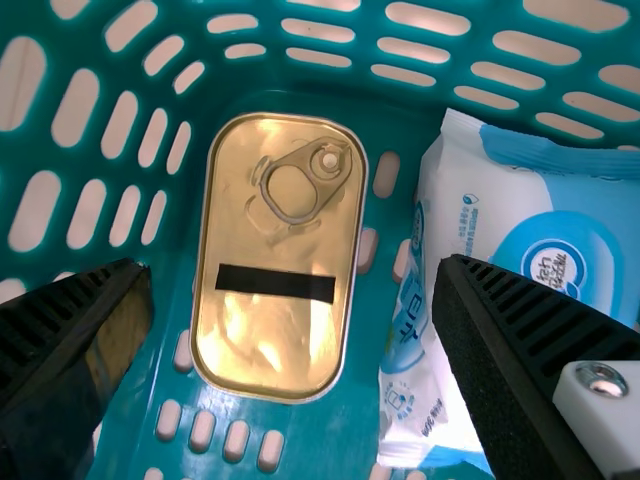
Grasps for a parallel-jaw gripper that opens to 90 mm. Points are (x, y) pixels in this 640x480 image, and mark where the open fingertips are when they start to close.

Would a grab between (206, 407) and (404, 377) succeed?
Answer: No

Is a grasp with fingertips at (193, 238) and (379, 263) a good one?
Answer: Yes

